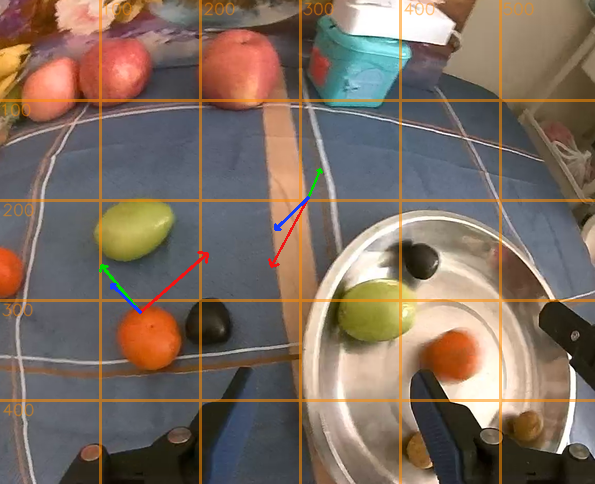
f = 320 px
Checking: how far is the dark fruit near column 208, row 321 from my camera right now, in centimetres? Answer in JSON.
{"answer_cm": 16.7}
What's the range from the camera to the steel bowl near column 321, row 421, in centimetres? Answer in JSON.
{"answer_cm": 13.7}
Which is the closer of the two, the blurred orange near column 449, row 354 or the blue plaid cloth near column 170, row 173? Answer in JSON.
{"answer": "blurred orange"}
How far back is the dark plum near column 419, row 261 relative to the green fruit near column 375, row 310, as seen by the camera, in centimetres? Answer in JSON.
{"answer_cm": 3.8}
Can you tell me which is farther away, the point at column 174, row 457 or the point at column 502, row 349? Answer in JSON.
{"answer": "point at column 502, row 349"}
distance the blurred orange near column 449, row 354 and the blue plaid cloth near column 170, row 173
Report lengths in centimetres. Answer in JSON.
{"answer_cm": 23.7}
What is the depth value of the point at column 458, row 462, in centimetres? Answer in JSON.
{"answer_cm": 5.5}
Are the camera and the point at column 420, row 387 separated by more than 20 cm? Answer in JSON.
{"answer": false}
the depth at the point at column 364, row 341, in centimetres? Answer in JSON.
{"answer_cm": 17.8}
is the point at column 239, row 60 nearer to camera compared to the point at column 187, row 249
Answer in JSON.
{"answer": false}
